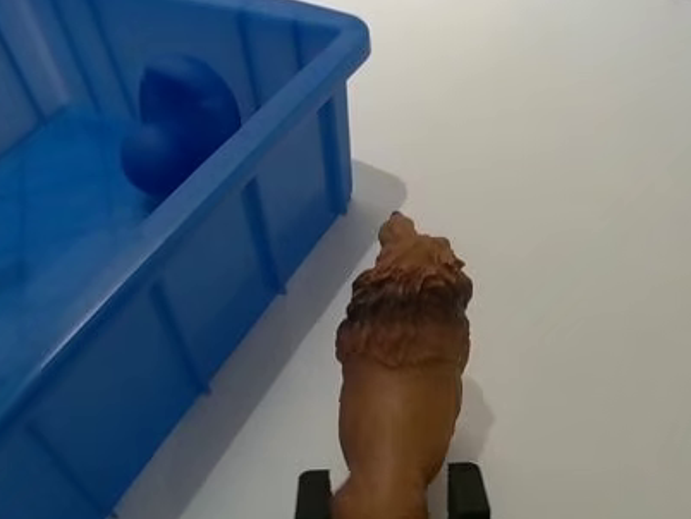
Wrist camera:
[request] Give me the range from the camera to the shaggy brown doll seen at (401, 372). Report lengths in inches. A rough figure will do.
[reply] 6 inches
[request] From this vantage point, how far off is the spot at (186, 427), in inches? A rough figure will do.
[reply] 8 inches
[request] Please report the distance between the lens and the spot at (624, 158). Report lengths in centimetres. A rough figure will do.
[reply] 29 centimetres
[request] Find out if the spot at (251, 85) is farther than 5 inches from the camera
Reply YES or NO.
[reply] YES
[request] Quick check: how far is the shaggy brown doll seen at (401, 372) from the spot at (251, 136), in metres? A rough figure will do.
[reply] 0.08 metres
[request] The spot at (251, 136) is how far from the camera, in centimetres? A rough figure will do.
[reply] 20 centimetres
